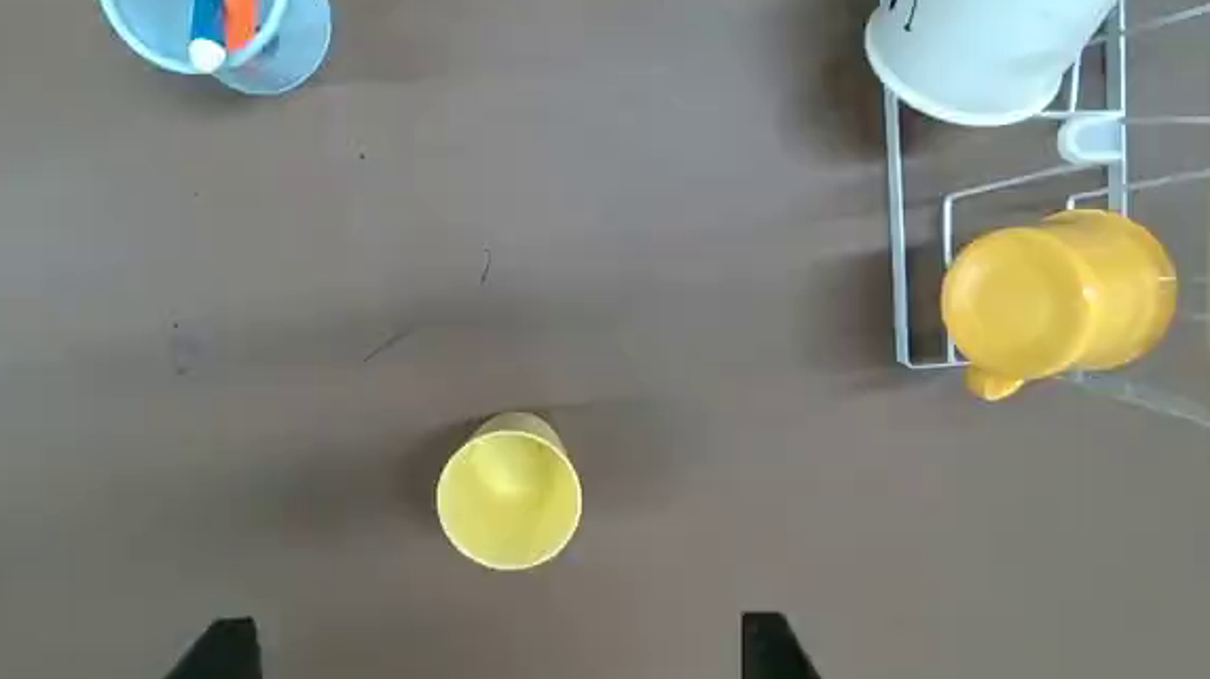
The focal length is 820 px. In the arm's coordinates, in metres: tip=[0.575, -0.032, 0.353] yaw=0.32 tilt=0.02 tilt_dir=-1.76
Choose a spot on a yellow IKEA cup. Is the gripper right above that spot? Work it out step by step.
Yellow IKEA cup: pixel (506, 493)
Going straight down, the gripper lands at: (546, 345)
Gap right in the image: about -0.023 m
Gap up in the image: about -0.083 m
Image right, in the arm's axes = (cos(yaw), sin(yaw)) = (cos(0.32), sin(0.32)) = (0.949, 0.315)
Image up, in the arm's axes = (-sin(yaw), cos(yaw)) = (-0.315, 0.949)
Move = gap right * image right + gap up * image up = -0.023 * (0.949, 0.315) + (-0.083) * (-0.315, 0.949) = (0.004, -0.086) m
Target = tip + move = (0.575, -0.032) + (0.004, -0.086) = (0.579, -0.118) m
Distance to move = sqrt(0.004^2 + (-0.086)^2) = 0.086 m
Lined up (within 0.02 m)? 0.086 >= 0.02, so no
